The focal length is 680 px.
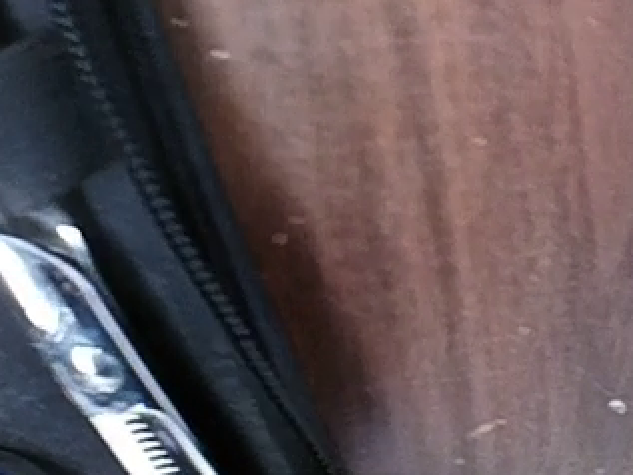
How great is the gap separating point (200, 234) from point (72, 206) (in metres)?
0.017

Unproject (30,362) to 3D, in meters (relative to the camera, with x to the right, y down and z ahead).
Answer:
(-0.040, 0.018, 0.090)

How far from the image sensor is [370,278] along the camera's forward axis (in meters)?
0.097

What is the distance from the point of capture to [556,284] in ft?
0.325

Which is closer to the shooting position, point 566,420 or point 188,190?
point 188,190

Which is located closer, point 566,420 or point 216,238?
point 216,238

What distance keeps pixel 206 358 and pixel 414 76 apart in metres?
0.048

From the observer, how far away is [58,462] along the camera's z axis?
98 mm

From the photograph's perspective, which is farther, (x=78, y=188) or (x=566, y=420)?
(x=566, y=420)

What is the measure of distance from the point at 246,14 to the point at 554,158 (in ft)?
0.153

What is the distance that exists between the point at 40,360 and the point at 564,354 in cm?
8.0

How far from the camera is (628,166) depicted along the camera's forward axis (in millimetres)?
92

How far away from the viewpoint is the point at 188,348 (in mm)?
94

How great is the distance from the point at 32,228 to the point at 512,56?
0.066m

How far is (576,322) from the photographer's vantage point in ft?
0.335

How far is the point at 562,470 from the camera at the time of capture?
4.54 inches

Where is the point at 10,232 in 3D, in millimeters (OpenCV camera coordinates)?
(-38, 0, 80)

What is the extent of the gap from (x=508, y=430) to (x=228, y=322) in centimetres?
5.3

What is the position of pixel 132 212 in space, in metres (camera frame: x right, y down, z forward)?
(-0.023, -0.003, 0.084)

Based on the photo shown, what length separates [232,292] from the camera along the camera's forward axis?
0.091 metres

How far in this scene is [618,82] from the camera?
0.087 m
